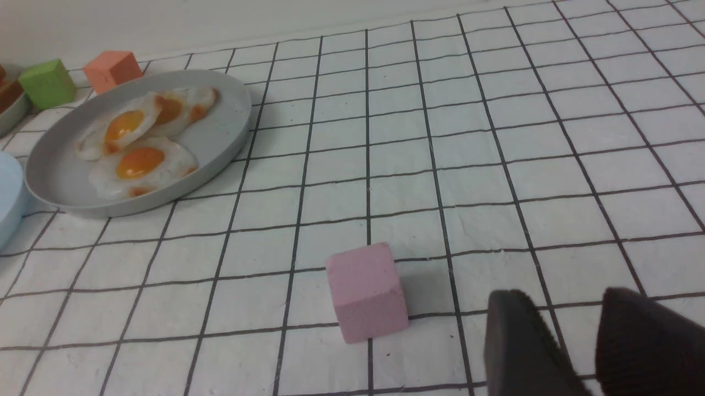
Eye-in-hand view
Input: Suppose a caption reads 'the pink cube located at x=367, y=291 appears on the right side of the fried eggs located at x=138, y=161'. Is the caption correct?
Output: Yes.
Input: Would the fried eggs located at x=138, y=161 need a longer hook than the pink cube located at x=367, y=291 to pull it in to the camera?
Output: Yes.
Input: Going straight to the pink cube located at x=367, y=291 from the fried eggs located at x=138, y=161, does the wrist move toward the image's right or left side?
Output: Right.
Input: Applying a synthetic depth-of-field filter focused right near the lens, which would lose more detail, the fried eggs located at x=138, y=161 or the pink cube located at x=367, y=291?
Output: The fried eggs.
